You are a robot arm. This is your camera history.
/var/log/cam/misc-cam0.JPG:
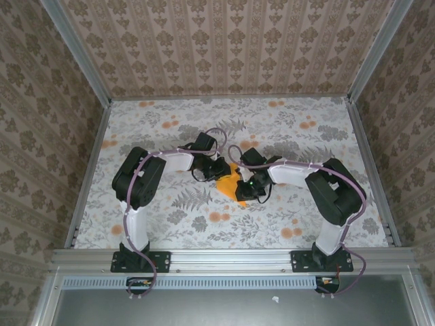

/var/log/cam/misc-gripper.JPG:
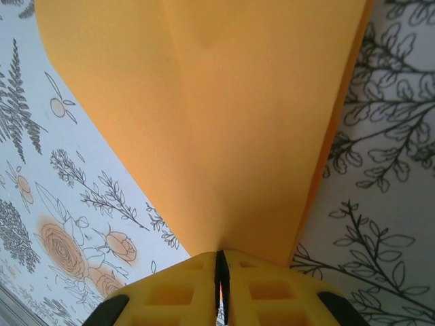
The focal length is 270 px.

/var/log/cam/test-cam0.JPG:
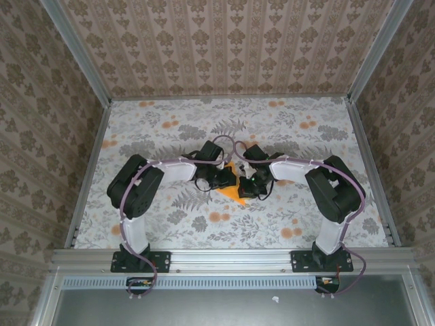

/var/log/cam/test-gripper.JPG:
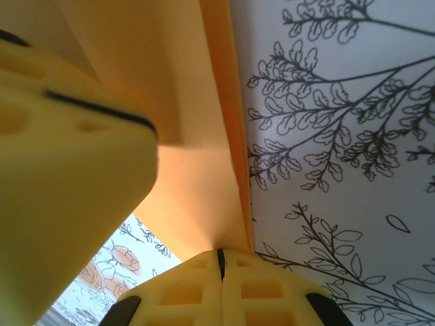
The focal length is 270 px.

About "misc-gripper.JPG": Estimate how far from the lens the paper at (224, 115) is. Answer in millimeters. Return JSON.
{"result_mm": 72}
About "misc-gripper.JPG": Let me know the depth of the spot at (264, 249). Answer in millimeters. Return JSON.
{"result_mm": 82}
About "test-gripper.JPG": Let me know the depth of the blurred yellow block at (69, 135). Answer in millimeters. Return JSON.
{"result_mm": 40}
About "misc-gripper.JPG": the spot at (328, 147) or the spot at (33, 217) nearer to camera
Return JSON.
{"result": "spot at (328, 147)"}
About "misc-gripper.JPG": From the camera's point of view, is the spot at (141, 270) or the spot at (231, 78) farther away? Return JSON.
{"result": "spot at (141, 270)"}
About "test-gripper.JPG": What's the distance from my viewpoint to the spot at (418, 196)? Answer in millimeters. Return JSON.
{"result_mm": 54}
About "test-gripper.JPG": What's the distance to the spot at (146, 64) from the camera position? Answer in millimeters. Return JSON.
{"result_mm": 67}
